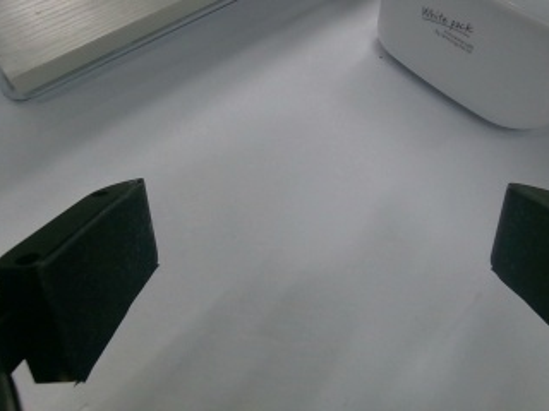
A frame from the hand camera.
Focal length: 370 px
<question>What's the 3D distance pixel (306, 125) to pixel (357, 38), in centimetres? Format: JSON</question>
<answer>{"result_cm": 7.4}</answer>
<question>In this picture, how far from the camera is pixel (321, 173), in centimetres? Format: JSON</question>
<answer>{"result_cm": 16.3}</answer>
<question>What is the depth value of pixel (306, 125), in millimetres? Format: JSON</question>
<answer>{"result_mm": 178}</answer>
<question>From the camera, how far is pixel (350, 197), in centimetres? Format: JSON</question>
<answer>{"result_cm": 15.6}</answer>
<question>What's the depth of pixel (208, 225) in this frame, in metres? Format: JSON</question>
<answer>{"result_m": 0.152}</answer>
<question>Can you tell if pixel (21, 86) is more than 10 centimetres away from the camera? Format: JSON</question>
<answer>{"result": true}</answer>
